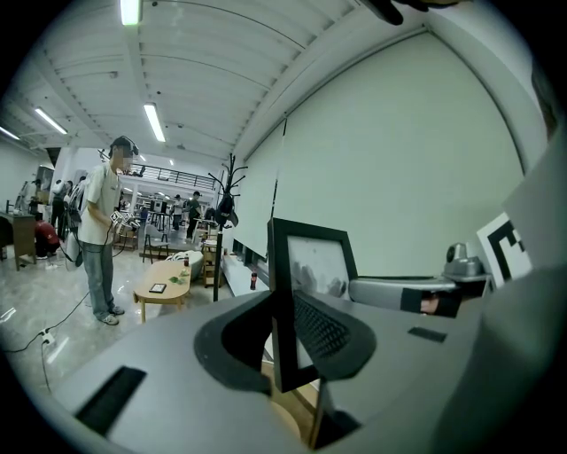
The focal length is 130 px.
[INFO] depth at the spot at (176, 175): 3.89m
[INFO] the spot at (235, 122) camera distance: 2.00m
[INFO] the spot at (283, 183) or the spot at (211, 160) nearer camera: The spot at (283, 183)
